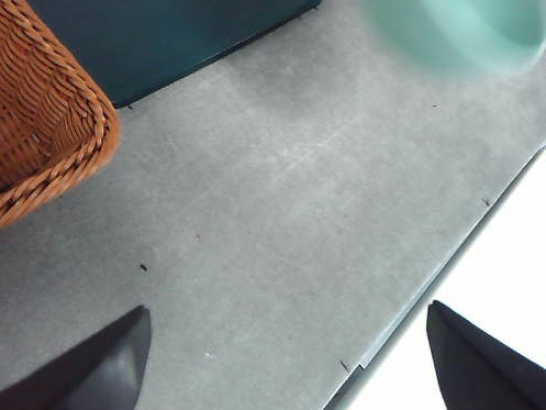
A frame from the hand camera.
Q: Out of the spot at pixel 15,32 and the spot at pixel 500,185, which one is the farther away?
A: The spot at pixel 500,185
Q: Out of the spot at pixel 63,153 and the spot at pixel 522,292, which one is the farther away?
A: The spot at pixel 522,292
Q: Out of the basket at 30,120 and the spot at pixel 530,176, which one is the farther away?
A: The spot at pixel 530,176
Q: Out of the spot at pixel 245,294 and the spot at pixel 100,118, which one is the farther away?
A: The spot at pixel 245,294
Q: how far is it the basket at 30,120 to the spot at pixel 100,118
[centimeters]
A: 6.6 cm
